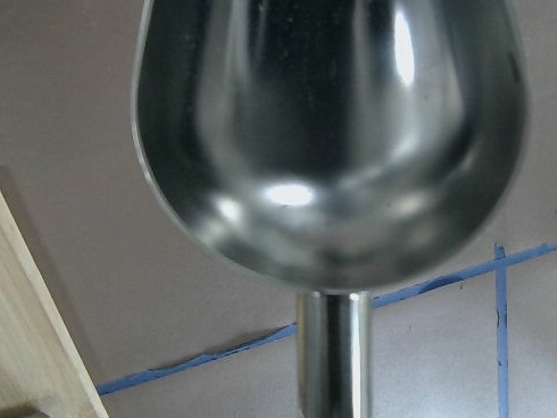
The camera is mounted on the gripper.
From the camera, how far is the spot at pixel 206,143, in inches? 5.4 in.
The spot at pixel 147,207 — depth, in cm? 34.9 cm.
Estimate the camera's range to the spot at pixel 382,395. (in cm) 47.3 cm.
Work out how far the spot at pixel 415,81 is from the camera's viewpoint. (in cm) 14.3 cm.
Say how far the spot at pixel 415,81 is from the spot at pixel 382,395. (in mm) 390 mm.
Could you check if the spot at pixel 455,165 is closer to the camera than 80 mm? No.
